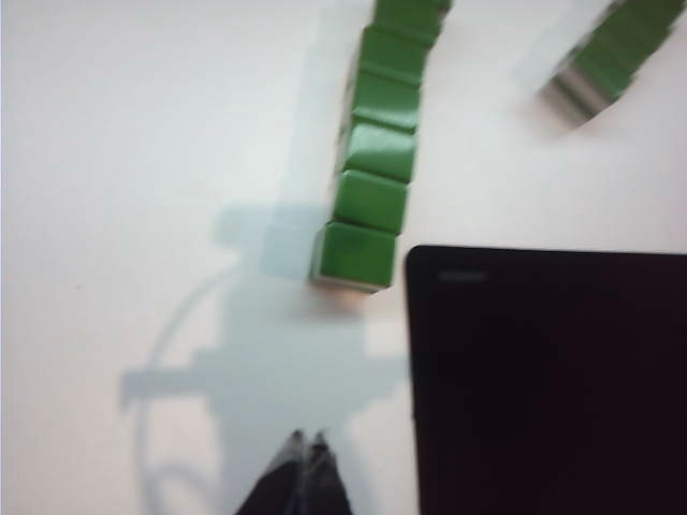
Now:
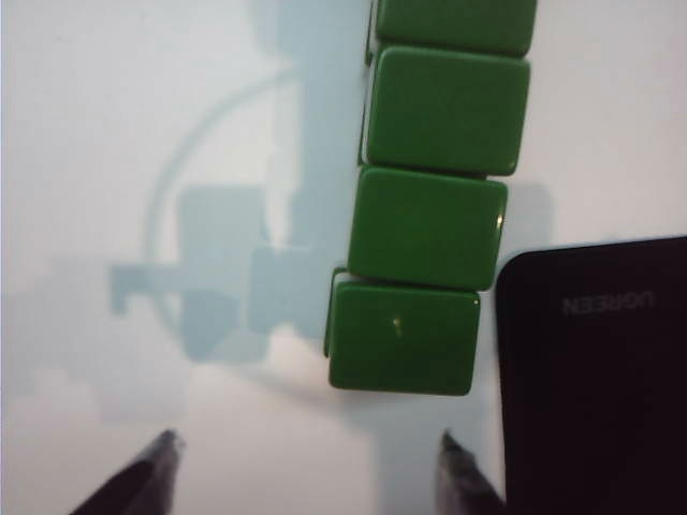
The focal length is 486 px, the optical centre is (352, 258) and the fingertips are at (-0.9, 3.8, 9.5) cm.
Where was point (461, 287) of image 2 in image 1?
[386, 229]
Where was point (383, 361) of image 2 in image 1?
[347, 262]
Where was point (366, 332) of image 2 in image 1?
[340, 245]
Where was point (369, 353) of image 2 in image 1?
[341, 257]
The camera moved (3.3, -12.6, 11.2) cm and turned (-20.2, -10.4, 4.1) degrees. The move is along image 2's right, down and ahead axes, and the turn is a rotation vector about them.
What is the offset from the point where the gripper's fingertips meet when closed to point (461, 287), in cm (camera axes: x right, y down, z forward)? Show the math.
Match in image 1: (386, 229)
Lens distortion: small
Corrected for the turn = (386, 229) rotated by (20.2, 10.4, -4.1) degrees = (476, 35)
Parallax in y = 35 - 287 = -252 px
Pixels from centre = 35 - 258 = -223 px
Depth = (focal length * move down - pixels from centre * move ahead) / parallax = (486 * (-12.6) - (-223) * 11.2) / (-252) = (-6123.6 - (-2497.6)) / (-252) = -3626 / (-252) = 14.4 cm
Right of the camera = (x - centre x) * depth / focal length = (461 - 352) * 14.4 / 486 = 3.2 cm
Down from the camera = (y - centre y) * depth / focal length = (287 - 258) * 14.4 / 486 = 0.9 cm
From the fingertips = (right, down, depth) - fingertips = (3.2, 0.9, 14.4) - (-0.9, 3.8, 9.5) = (4.1, -2.9, 4.9) cm
Between the fingers? no
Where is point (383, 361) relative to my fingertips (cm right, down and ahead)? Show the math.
Match in image 1: (347, 262)
Lens distortion: small
Corrected for the turn = (347, 262) rotated by (20.2, 10.4, -4.1) degrees = (433, 79)
Parallax in y = 79 - 361 = -282 px
Pixels from centre = 79 - 258 = -179 px
Depth = (focal length * move down - pixels from centre * move ahead) / parallax = (486 * (-12.6) - (-179) * 11.2) / (-282) = (-6123.6 - (-2004.8)) / (-282) = -4118.8 / (-282) = 14.6 cm
Right of the camera = (x - centre x) * depth / focal length = (383 - 352) * 14.6 / 486 = 0.9 cm
Down from the camera = (y - centre y) * depth / focal length = (361 - 258) * 14.6 / 486 = 3.1 cm
From the fingertips = (right, down, depth) - fingertips = (0.9, 3.1, 14.6) - (-0.9, 3.8, 9.5) = (1.8, -0.7, 5.1) cm
Between the fingers? no
